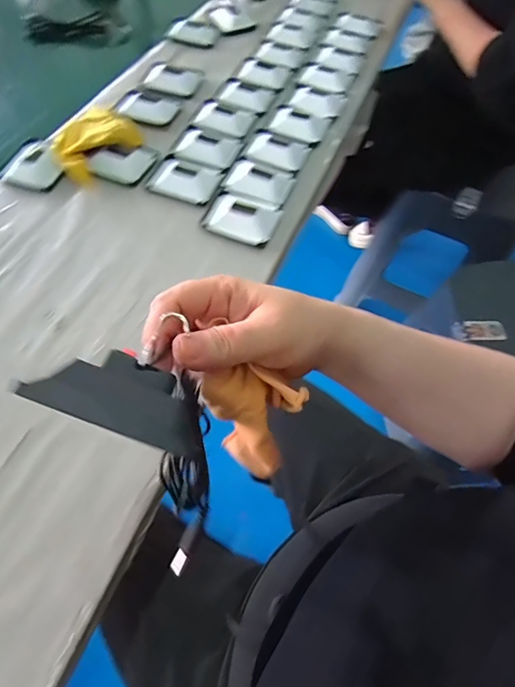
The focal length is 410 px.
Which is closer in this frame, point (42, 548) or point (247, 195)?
point (42, 548)

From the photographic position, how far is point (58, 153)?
47.6cm

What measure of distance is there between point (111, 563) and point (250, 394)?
7.62 inches

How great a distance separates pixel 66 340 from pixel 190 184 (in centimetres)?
22.7

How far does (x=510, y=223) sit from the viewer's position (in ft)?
3.068

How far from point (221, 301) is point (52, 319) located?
0.238 meters

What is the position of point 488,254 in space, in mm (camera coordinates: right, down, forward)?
(579, -223, 1030)

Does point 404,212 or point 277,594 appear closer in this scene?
point 277,594

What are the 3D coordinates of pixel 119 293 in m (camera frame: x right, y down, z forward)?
(-0.136, -0.049, 0.404)

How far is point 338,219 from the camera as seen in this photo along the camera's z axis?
1564mm

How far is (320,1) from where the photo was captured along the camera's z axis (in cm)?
76.2

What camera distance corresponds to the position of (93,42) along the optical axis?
70.2cm

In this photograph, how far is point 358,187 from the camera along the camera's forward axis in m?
0.992

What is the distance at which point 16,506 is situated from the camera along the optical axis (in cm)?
31.6

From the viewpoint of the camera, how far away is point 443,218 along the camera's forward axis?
3.232 ft

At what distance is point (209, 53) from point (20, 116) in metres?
0.363

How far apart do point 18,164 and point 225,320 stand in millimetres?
410

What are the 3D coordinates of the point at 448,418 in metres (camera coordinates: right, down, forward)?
(0.134, 0.053, 0.287)

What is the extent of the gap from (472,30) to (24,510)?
35.23 inches

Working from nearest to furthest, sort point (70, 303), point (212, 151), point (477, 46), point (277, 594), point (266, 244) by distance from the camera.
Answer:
1. point (277, 594)
2. point (70, 303)
3. point (266, 244)
4. point (212, 151)
5. point (477, 46)

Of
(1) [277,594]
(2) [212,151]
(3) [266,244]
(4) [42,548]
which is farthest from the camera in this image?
(2) [212,151]

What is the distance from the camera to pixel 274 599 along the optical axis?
34.4cm

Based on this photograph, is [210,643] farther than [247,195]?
No
